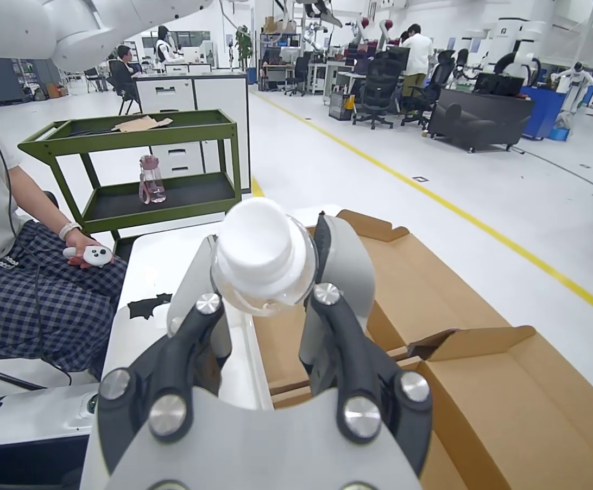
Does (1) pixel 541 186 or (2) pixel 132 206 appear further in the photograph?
(1) pixel 541 186

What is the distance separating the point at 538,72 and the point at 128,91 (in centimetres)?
569.0

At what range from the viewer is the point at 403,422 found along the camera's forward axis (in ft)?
0.212

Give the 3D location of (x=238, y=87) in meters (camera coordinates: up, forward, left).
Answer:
(1.062, 1.678, 0.399)

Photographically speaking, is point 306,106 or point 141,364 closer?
point 141,364

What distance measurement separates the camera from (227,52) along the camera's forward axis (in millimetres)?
5418

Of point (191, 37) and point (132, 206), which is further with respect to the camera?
point (191, 37)

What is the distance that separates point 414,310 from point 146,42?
6.802 meters

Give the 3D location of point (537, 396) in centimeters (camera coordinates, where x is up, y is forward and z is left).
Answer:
(-22.4, 38.0, -35.6)

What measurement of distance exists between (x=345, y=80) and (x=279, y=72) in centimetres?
213.6

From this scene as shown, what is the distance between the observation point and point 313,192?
2.228 metres

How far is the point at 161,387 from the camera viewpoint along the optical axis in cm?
6.1

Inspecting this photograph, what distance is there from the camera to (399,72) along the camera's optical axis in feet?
12.639

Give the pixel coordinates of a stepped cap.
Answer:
[255, 231]

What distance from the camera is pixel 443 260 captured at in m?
1.607

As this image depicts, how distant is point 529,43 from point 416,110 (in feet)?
5.285

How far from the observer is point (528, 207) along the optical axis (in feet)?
7.496

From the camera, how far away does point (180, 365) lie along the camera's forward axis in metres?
0.067
